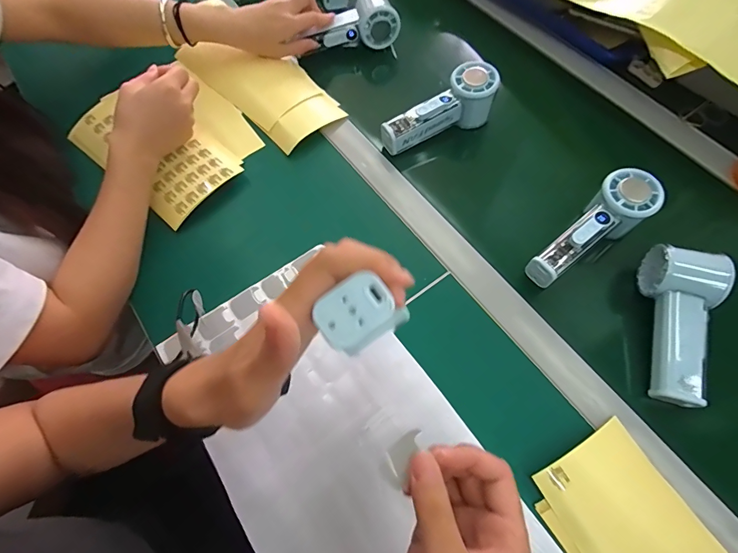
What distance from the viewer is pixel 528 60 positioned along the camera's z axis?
0.86 m

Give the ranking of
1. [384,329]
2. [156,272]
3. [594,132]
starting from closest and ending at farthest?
[384,329] < [156,272] < [594,132]

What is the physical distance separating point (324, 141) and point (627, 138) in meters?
0.66

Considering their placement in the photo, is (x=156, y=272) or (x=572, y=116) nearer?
(x=156, y=272)

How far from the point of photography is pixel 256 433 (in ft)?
1.15

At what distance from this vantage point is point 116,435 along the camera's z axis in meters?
0.30

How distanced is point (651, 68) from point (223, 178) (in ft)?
1.93

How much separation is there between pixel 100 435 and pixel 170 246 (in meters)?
0.23

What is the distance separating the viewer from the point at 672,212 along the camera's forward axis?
564 millimetres

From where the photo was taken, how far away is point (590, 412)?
360mm

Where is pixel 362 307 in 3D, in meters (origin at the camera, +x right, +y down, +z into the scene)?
(-0.003, 0.016, 0.200)

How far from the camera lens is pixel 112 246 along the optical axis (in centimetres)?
39.9

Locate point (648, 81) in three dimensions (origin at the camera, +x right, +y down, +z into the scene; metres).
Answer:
(0.386, -0.269, 0.541)

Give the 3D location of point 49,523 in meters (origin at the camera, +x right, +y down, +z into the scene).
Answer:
(-0.203, 0.158, 0.250)

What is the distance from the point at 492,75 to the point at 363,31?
206 millimetres

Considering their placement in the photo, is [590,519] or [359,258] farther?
[590,519]

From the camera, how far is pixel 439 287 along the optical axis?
454mm

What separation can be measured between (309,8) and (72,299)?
468 mm

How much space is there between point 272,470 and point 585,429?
27.9 centimetres

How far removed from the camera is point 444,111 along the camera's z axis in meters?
0.48

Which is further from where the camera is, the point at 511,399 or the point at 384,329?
the point at 511,399

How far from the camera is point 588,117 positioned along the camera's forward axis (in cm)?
85.0

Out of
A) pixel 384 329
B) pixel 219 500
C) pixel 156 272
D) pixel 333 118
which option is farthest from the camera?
pixel 333 118
